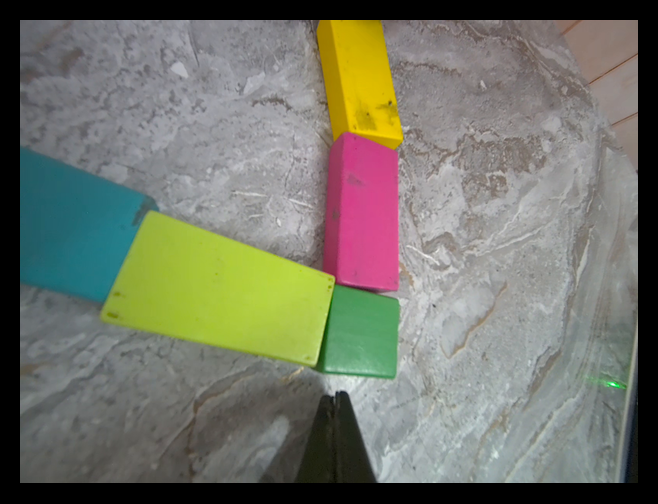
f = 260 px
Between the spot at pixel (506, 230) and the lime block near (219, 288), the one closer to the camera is the lime block near (219, 288).
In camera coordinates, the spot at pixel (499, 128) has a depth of 18.5 cm.
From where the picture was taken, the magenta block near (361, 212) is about 10.3 cm away.
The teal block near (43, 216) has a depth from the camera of 6.3 cm.
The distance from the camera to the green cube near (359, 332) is 9.2 cm.
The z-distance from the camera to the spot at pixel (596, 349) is 18.8 cm.
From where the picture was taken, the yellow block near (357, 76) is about 11.5 cm away.
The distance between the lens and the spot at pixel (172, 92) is 9.5 cm.
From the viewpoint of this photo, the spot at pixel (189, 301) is 7.2 cm away.
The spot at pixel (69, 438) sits 6.8 cm from the camera.
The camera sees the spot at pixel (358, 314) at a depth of 9.3 cm.
